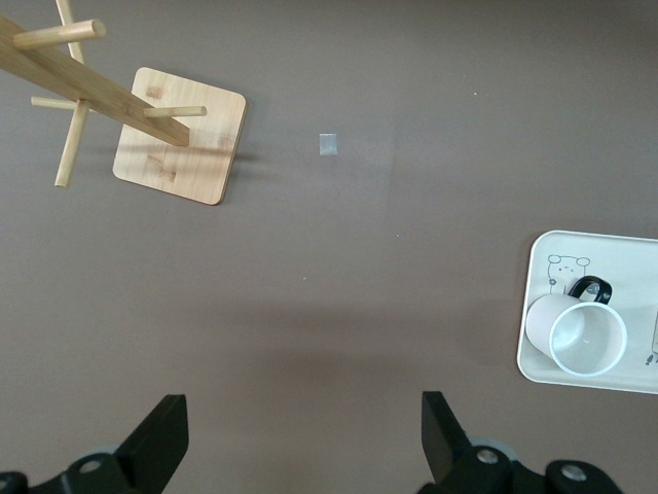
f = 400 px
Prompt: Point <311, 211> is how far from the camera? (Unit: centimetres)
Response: 57.4

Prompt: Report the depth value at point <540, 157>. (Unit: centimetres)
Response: 56.1

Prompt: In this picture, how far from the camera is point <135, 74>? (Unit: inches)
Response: 22.3

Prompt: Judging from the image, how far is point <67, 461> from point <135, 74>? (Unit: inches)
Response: 23.3

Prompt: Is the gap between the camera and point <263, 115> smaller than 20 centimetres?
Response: no

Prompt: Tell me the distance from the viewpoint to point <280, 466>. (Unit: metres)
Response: 0.601

